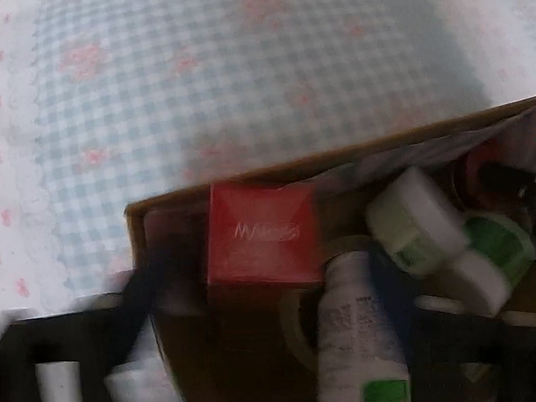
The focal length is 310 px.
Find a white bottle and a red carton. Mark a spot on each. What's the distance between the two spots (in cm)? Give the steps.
White bottle: pixel (364, 383), depth ≈ 10.6 cm
Red carton: pixel (262, 230), depth ≈ 10.9 cm
Difference in the image plane ≈ 8.4 cm
Depth difference = 10.9 - 10.6 = 0.3 cm
Total distance = √(difference in the image plane² + depth difference²) = √(8.4² + 0.3²) = 8.4 cm
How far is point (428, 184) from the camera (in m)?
0.17
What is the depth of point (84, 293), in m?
0.17
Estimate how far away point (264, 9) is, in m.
0.25
